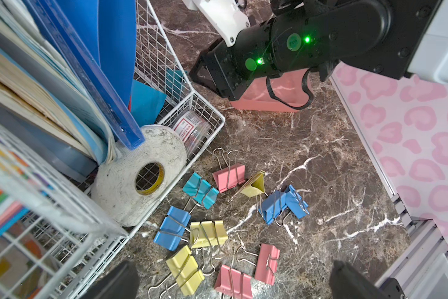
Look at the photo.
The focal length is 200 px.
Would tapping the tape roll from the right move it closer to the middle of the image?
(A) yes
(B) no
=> (B) no
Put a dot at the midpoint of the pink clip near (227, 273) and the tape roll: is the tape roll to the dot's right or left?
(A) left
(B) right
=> (A) left
